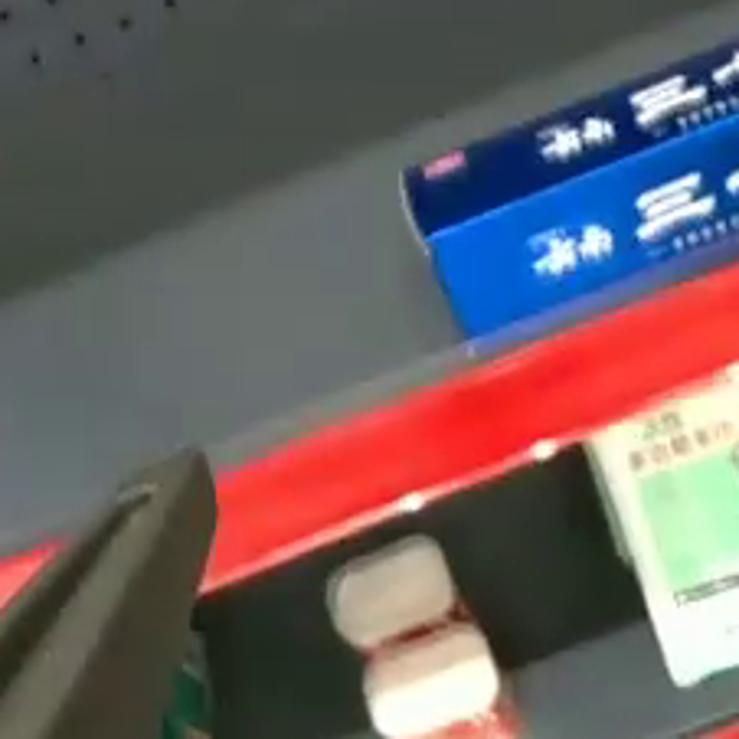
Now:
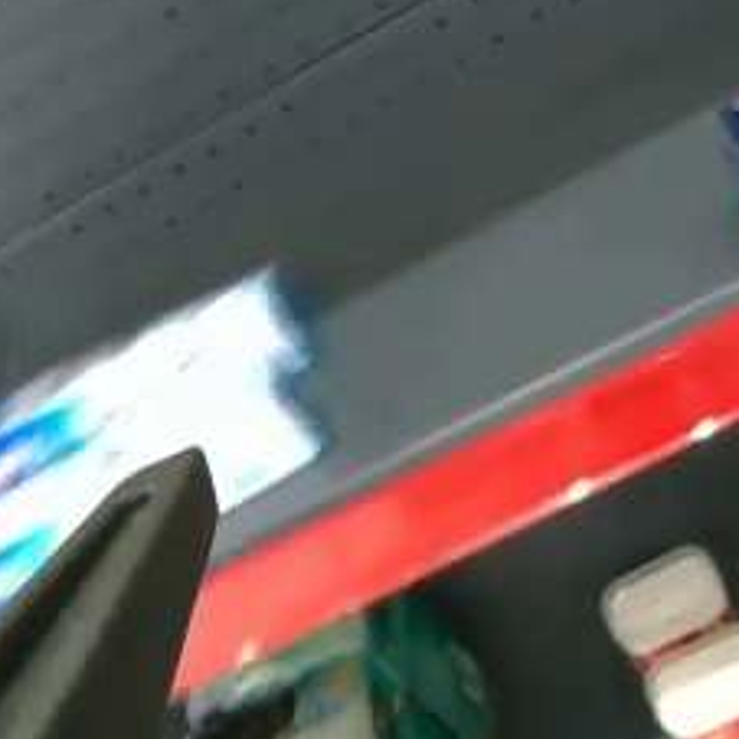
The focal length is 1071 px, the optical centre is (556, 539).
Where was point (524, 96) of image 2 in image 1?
[236, 64]
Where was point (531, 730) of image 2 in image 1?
[251, 711]
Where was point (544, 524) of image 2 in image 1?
hidden
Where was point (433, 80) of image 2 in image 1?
[135, 22]
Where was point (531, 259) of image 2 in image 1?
[214, 285]
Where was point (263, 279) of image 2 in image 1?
out of view
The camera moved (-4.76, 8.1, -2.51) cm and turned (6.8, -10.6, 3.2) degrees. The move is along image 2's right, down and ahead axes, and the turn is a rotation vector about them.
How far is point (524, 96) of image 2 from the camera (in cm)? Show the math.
Match in image 1: (236, 64)
Lens distortion: small
With the camera's turn undone = (236, 64) rotated by (-6.8, 10.6, -3.2) degrees = (431, 235)
Parallax in y = 235 - 96 = 139 px
Pixels from centre = 235 - 539 = -304 px
Depth = (focal length * move down - pixels from centre * move ahead) / parallax = (1071 * 8.1 - (-304) * (-2.51)) / 139 = (8675.1 - 763.04) / 139 = 7912.06 / 139 = 56.9 cm
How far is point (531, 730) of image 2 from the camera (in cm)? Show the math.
Match in image 1: (251, 711)
Lens distortion: small
With the camera's turn undone = (251, 711) rotated by (-6.8, 10.6, -3.2) degrees = (465, 848)
Parallax in y = 848 - 730 = 118 px
Pixels from centre = 848 - 539 = 309 px
Depth = (focal length * move down - pixels from centre * move ahead) / parallax = (1071 * 8.1 - 309 * (-2.51)) / 118 = (8675.1 - (-775.59)) / 118 = 9450.69 / 118 = 80.1 cm
